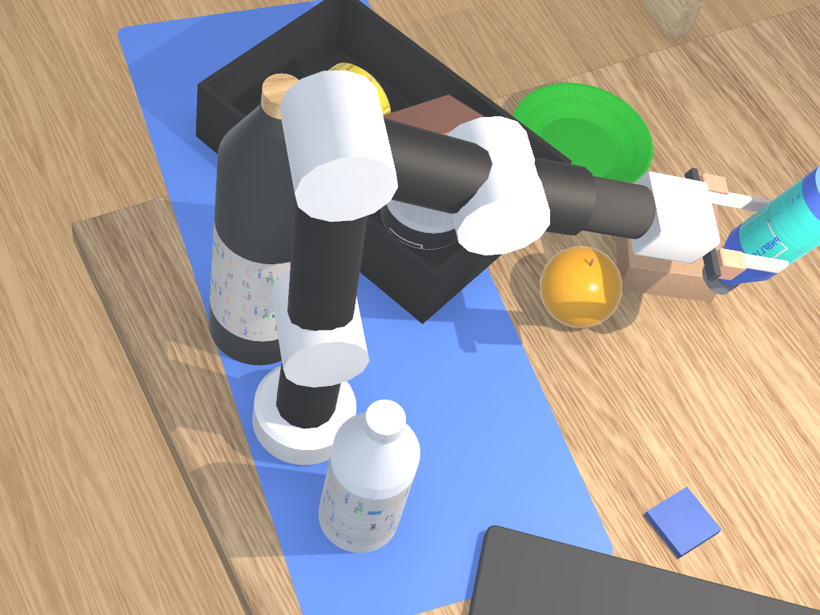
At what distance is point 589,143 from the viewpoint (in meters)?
1.42

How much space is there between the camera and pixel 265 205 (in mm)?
1033

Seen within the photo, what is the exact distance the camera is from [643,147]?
1413mm

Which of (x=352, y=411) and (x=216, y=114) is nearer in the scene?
(x=352, y=411)

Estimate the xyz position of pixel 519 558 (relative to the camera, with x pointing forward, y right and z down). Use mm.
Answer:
(1144, 91, 208)

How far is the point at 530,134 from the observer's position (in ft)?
4.34

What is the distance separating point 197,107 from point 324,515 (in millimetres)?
432

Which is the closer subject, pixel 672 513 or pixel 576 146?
pixel 672 513

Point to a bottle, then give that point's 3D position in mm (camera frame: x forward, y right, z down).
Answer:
[368, 478], at (1037, -31, 128)

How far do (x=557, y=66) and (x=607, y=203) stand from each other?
60.33 inches

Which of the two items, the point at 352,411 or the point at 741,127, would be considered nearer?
the point at 352,411

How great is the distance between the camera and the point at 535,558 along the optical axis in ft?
3.76

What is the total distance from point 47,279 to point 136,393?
0.24 m

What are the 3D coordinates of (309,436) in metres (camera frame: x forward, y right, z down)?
(1.152, -0.084, 0.107)

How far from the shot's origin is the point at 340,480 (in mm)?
1055

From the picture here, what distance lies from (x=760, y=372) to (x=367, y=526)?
43.2cm

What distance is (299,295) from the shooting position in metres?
1.00

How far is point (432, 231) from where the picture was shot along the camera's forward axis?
4.234 ft
